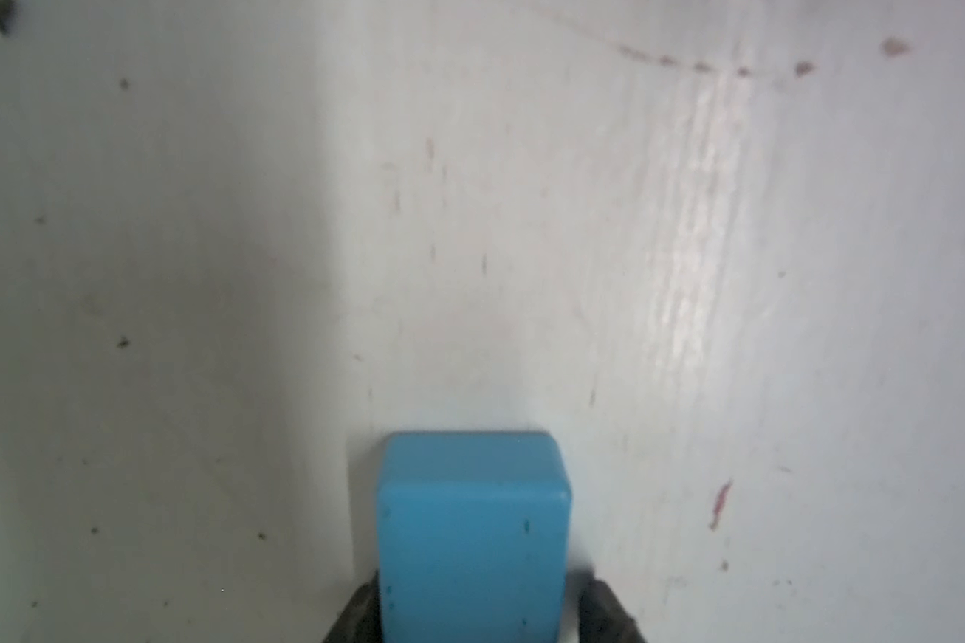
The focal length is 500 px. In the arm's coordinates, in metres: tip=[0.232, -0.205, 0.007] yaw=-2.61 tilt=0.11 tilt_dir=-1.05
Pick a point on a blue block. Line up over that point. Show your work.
Blue block: pixel (473, 564)
Where the gripper would land: (485, 607)
Error right in the image ≈ -0.001 m
Error up in the image ≈ 0.022 m
Image right, in the arm's axes = (cos(yaw), sin(yaw)) = (cos(-2.61), sin(-2.61)) = (-0.862, -0.507)
Image up, in the arm's axes = (-sin(yaw), cos(yaw)) = (0.507, -0.862)
Move = error right × image right + error up × image up = -0.001 × (-0.862, -0.507) + 0.022 × (0.507, -0.862) = (0.012, -0.018) m
Target = tip + move = (0.232, -0.205) + (0.012, -0.018) = (0.244, -0.223) m
Distance to move = √(0.012² + (-0.018)²) = 0.022 m
Lined up before the move (within 0.02 m)? 0.022 ≥ 0.02, so no
